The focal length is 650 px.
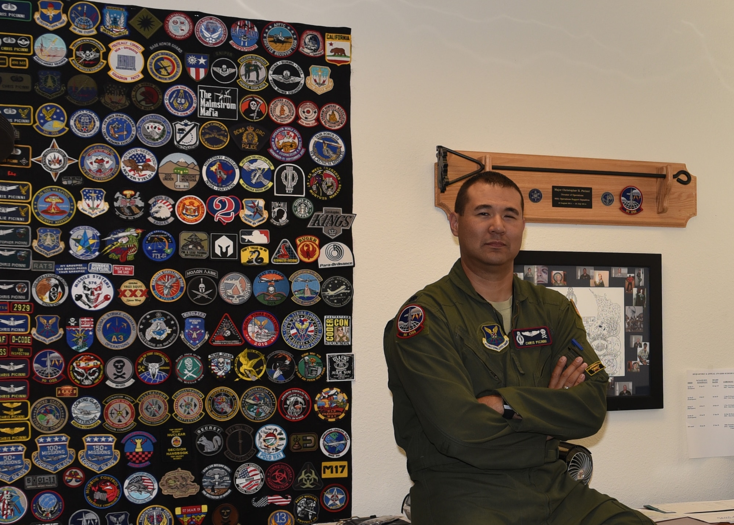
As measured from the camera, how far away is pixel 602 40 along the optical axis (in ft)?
9.00

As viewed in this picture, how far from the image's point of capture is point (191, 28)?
237 cm

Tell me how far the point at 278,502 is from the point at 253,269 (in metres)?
0.85

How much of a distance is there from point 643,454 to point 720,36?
1838mm

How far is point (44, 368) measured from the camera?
2.19 metres

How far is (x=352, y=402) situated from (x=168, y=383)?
0.67 meters

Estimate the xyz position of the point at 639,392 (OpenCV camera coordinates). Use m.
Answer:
(1.12, 0.53, 2.67)

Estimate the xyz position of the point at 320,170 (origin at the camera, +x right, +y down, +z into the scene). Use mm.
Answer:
(-175, -347, 2445)

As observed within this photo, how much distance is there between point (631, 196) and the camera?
2697 millimetres

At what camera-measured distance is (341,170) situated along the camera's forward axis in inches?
96.9

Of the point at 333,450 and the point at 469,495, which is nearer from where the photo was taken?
the point at 469,495

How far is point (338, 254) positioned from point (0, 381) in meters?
1.23

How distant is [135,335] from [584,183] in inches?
72.5

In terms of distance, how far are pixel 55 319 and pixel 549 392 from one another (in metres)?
1.63

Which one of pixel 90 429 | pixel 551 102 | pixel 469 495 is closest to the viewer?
pixel 469 495

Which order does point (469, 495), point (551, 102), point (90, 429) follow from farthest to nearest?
point (551, 102), point (90, 429), point (469, 495)

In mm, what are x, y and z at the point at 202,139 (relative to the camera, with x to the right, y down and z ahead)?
(-599, -448, 2363)

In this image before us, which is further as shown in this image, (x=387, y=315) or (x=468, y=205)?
(x=387, y=315)

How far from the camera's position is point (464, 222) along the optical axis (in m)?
1.99

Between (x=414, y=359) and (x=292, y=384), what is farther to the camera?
(x=292, y=384)

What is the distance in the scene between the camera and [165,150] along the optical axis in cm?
233

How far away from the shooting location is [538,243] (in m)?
2.63

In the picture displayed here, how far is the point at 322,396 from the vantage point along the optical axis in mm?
2395
